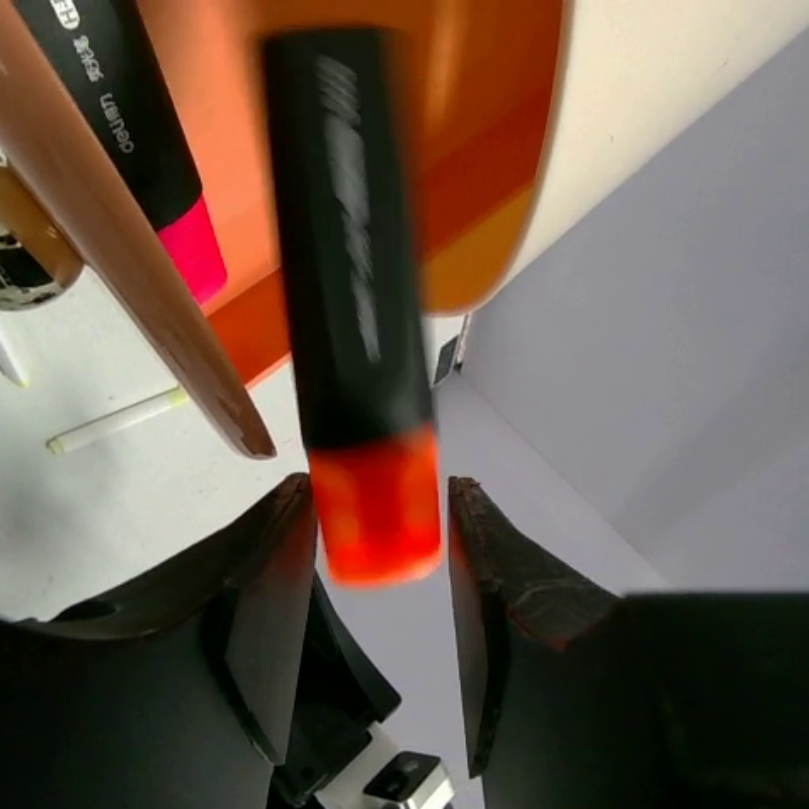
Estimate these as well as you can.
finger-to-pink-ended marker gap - 100 mm.
